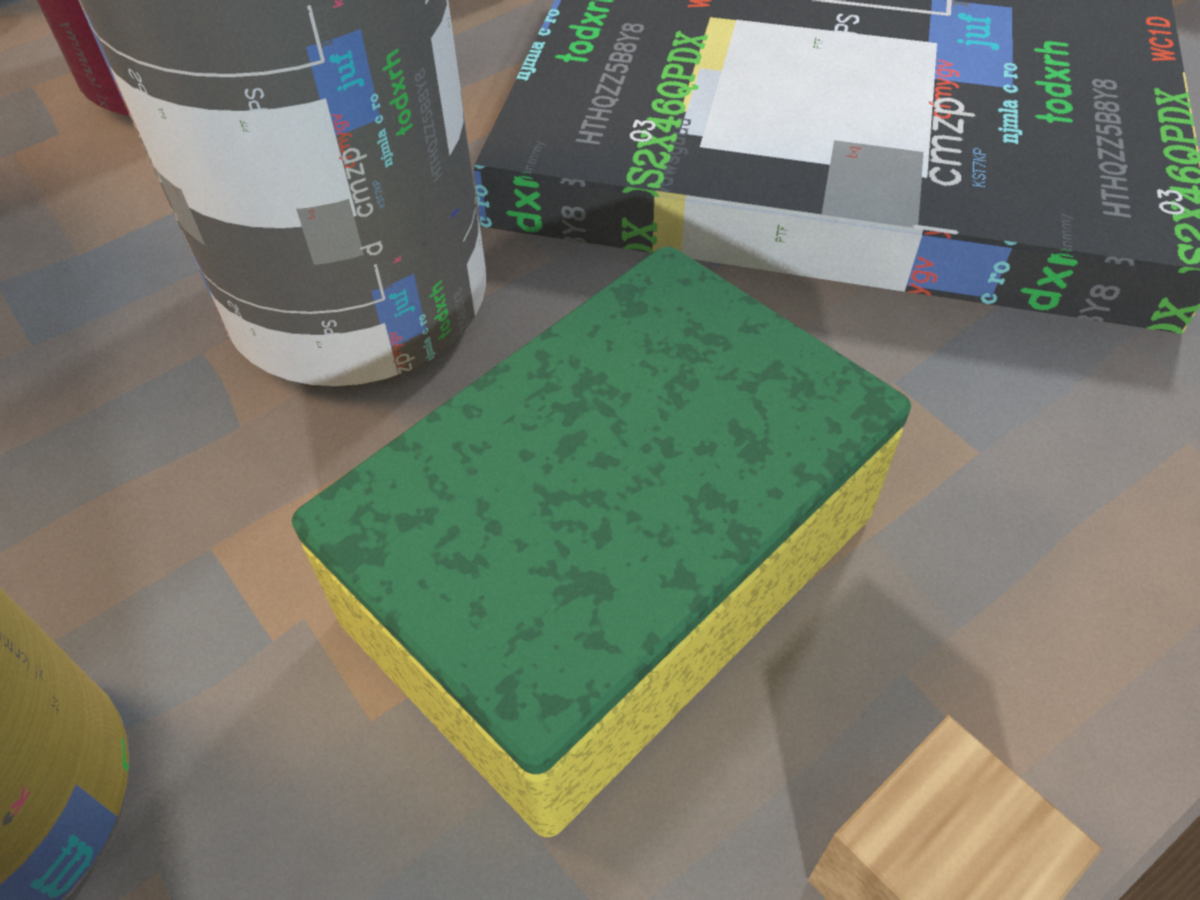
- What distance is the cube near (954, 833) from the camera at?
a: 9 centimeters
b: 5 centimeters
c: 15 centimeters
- c
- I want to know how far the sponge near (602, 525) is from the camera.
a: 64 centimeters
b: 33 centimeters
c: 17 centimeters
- c
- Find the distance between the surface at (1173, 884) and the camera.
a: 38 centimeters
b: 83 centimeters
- b
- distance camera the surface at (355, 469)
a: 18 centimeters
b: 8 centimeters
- a
